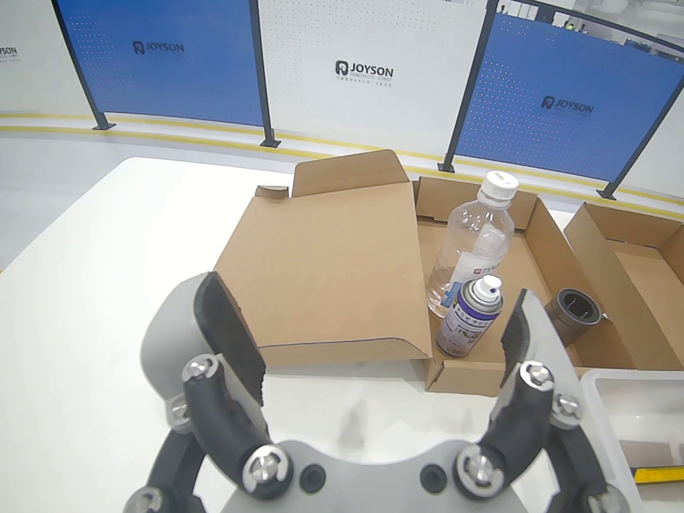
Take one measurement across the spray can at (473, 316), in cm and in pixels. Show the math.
Physical size ≈ 4.0 cm
Edges: (451, 305), (489, 325)
Size in the image = √((489 - 451)² + (325 - 305)²) = 43 px
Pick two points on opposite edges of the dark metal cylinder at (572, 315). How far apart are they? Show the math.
Physical size ≈ 4.8 cm
Edges: (556, 294), (585, 331)
Size in the image = √((585 - 556)² + (331 - 294)²) = 47 px
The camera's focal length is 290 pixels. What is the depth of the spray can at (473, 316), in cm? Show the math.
Depth = focal length × physical size / size in the image = 290 × 4.0 / 43 = 27.0 cm
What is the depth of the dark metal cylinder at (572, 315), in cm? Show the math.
Depth = focal length × physical size / size in the image = 290 × 4.8 / 47 = 29.6 cm
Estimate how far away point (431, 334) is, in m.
0.350
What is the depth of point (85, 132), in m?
2.228
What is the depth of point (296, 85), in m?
2.031
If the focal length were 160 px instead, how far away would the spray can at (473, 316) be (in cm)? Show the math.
Depth = focal length × physical size / size in the image = 160 × 4.0 / 43 = 14.9 cm
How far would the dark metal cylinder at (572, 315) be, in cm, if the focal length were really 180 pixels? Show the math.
Depth = focal length × physical size / size in the image = 180 × 4.8 / 47 = 18.4 cm
